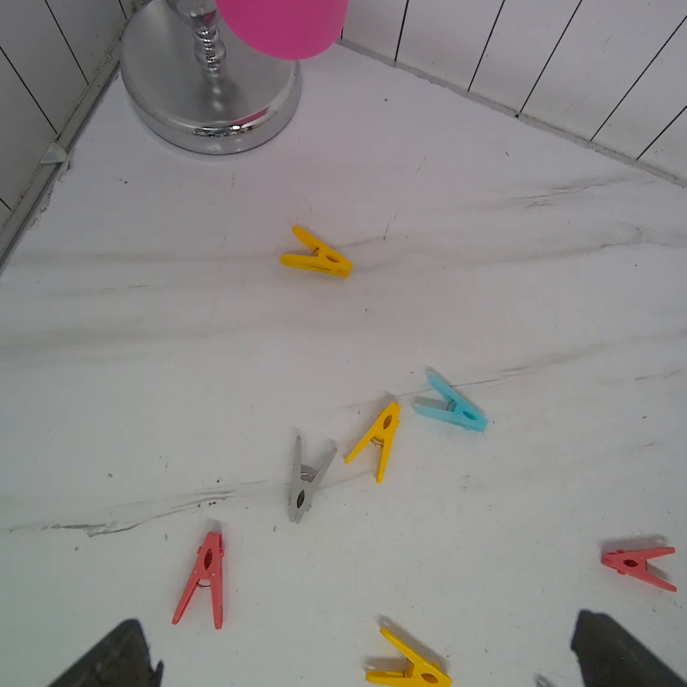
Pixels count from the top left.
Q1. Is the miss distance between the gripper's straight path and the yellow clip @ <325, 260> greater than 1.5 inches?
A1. No.

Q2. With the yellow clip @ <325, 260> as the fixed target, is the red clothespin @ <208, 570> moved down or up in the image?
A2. up

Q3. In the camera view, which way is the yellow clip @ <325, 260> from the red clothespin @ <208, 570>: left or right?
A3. right

